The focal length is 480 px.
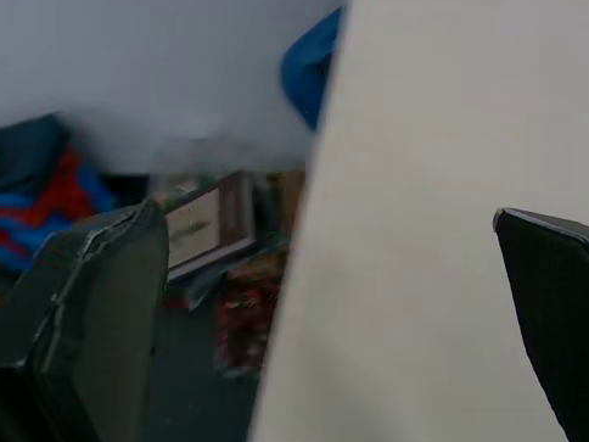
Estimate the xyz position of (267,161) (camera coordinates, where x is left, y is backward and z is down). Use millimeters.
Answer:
(51, -905, -111)

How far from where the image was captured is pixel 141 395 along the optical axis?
0.251 ft

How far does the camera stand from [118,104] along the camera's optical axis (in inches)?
33.30

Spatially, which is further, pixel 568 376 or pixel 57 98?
pixel 57 98

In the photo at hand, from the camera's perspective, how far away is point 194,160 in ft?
3.00

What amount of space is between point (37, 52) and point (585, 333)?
91.4 centimetres

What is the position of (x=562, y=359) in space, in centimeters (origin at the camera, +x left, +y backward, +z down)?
(-4.4, -7.6, 2.3)

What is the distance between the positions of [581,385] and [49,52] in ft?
2.97

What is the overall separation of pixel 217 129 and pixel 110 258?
2.697 ft

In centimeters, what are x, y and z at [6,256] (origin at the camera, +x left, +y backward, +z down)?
(56.4, -94.1, 6.9)

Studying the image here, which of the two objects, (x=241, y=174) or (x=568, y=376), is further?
(x=241, y=174)

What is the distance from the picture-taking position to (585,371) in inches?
2.73

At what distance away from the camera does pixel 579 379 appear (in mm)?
71

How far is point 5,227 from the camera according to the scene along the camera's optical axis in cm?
86.9

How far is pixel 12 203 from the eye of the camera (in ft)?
2.67

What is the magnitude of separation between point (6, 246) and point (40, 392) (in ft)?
3.30

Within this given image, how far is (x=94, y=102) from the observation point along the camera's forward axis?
0.85 metres

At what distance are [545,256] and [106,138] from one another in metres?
0.92

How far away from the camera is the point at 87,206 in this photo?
0.89m
